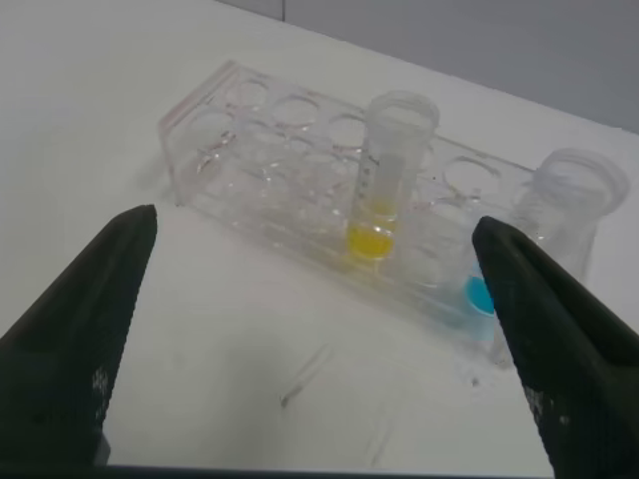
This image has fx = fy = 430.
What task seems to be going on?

Handling tubes in a rack

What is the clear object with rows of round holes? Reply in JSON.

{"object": "test tube rack"}

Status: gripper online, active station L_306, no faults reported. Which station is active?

The active station is L_306.

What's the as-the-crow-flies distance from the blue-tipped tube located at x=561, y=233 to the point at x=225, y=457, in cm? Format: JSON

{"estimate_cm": 19.2}

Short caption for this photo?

Gripper facing a rack of tubes

